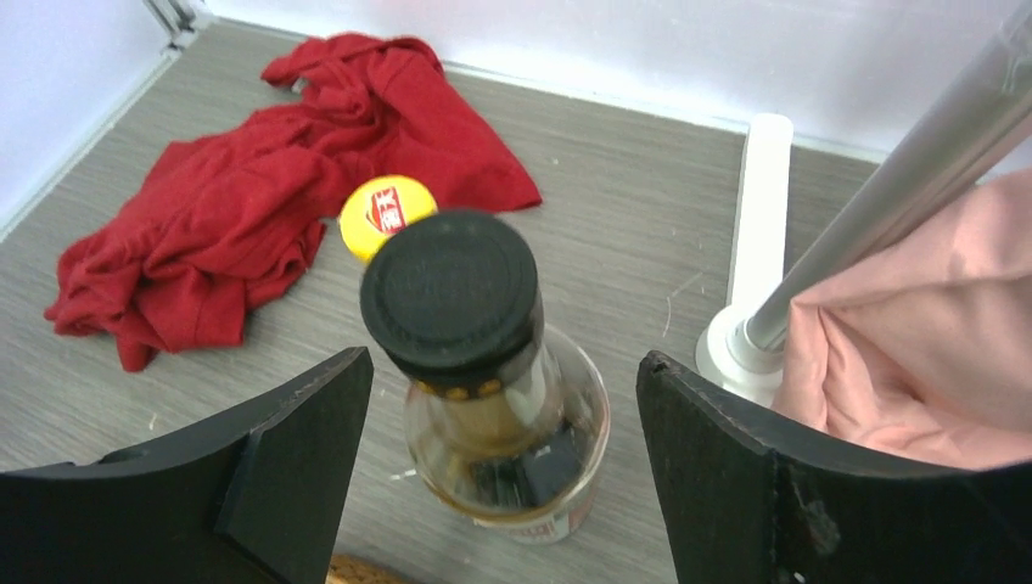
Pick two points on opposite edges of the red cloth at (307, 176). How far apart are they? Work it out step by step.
Actual size ≈ 31.8 cm
Opposite edges: (59, 294), (465, 102)
Size in pixels = sqrt((465 - 59)^2 + (294 - 102)^2) = 449 px
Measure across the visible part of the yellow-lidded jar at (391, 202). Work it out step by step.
Actual size ≈ 3.2 cm
Opposite edges: (343, 239), (419, 183)
Size in pixels = sqrt((419 - 343)^2 + (239 - 183)^2) = 94 px
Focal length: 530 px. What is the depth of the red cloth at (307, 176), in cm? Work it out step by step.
Depth = focal length * actual size / size in pixels = 530 * 31.8 / 449 = 37.5 cm
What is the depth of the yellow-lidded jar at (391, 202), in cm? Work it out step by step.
Depth = focal length * actual size / size in pixels = 530 * 3.2 / 94 = 18.0 cm
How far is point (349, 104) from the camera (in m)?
0.416
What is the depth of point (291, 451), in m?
0.098
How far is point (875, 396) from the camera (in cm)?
22.5
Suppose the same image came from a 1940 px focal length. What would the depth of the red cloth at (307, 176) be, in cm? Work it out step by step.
Depth = focal length * actual size / size in pixels = 1940 * 31.8 / 449 = 137.4 cm
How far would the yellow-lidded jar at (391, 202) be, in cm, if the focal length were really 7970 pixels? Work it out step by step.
Depth = focal length * actual size / size in pixels = 7970 * 3.2 / 94 = 271.3 cm
